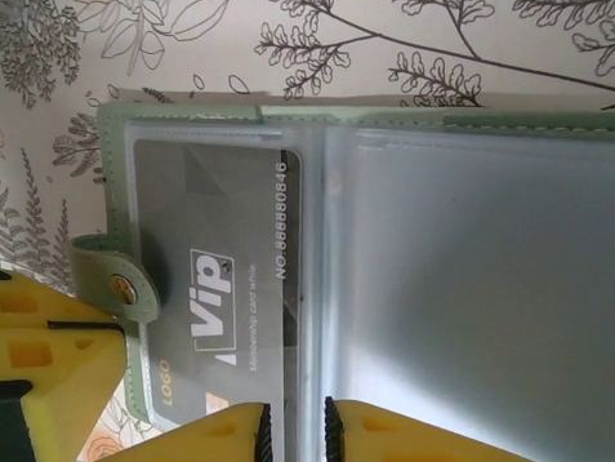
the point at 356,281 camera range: 4.3 inches
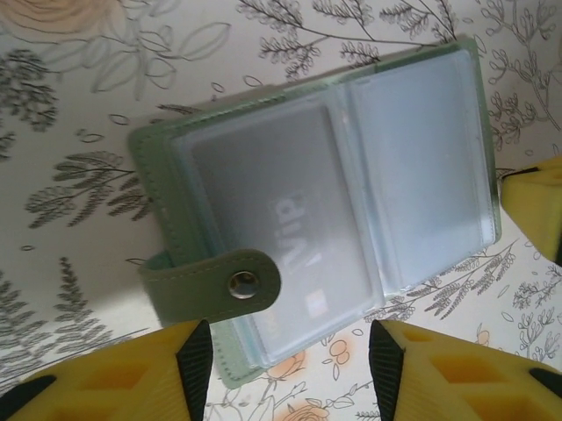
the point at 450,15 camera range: 6.1 inches
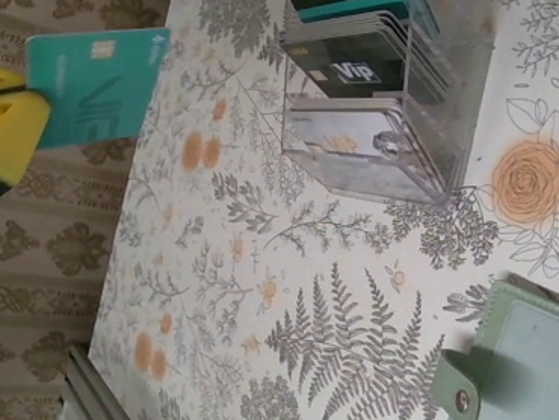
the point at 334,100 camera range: 12.5 inches
